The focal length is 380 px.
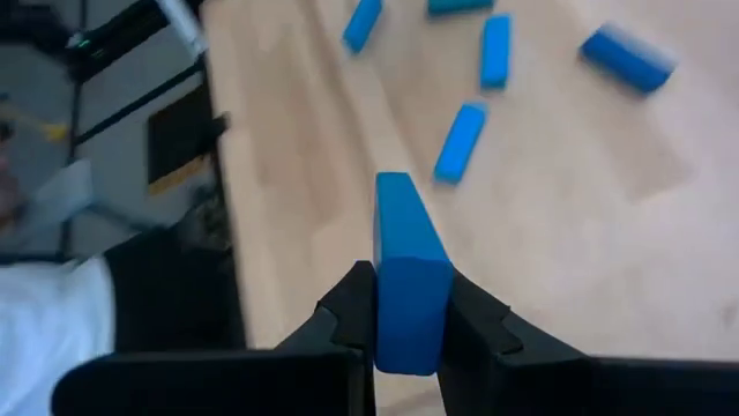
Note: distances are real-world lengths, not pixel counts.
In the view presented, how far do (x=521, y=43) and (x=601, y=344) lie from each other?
28.5 centimetres

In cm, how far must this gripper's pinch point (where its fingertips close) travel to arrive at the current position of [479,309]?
3.7

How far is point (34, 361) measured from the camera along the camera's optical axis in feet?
1.912

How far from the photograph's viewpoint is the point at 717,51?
11.96 inches

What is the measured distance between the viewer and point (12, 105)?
2.620m

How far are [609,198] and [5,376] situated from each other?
830 millimetres

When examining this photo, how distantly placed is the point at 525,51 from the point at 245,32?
0.391 m

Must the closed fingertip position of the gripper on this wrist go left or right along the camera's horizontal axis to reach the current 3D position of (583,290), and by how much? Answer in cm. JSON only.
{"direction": "right", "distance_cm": 15.5}

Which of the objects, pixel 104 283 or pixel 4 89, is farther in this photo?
pixel 4 89

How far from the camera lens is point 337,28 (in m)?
0.473

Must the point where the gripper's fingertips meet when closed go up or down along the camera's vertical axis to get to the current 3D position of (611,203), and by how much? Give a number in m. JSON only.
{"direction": "up", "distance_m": 0.024}

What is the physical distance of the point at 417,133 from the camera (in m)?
0.385

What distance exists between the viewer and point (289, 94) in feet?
1.544

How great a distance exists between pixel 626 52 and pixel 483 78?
0.389 ft

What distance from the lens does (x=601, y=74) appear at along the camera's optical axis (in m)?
0.333

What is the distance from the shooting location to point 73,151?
219.9cm

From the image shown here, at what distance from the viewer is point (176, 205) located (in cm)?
174.2

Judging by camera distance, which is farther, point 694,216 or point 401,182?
point 694,216

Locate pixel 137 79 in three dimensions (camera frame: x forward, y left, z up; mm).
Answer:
(2170, 1372, 774)

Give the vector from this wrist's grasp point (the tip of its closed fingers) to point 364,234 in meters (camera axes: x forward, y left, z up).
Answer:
(0.265, 0.018, -0.004)

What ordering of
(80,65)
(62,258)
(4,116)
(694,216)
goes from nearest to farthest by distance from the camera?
1. (694,216)
2. (80,65)
3. (62,258)
4. (4,116)

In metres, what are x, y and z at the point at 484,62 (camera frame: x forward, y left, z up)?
(0.364, -0.111, 0.145)

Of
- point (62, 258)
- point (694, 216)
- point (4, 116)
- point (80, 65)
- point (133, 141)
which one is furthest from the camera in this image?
point (4, 116)

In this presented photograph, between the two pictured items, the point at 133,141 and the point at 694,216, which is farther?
the point at 133,141

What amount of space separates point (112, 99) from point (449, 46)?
249.0 cm

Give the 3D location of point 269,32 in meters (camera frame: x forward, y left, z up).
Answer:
(0.519, 0.142, 0.249)

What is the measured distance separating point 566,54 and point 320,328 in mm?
383
